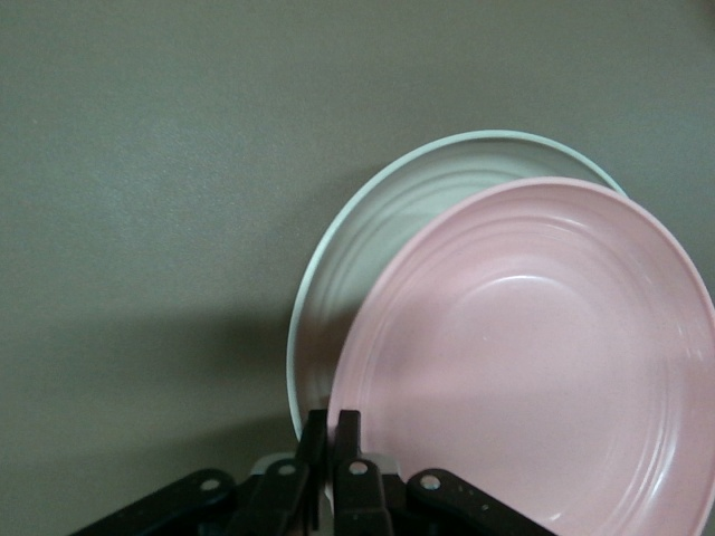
### Depth to point <676, 298>, please.
About 19.1 centimeters.

### From where the camera is, is the pink plate @ <536, 370> the more distant one compared to point <525, 124>? (yes/no)
No.

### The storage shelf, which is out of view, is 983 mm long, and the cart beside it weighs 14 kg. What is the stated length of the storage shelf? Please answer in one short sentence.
The storage shelf is 983 mm long.

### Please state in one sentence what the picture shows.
The picture shows a pink plate overlapping a pale green plate on a plain grey surface, with a black gripper at the bottom edge.

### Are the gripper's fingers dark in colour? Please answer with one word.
Yes

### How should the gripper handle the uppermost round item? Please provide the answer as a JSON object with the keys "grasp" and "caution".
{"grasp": "Pinch the rim gently between the fingers and lift slowly.", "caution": "Avoid dragging or knocking the item underneath."}

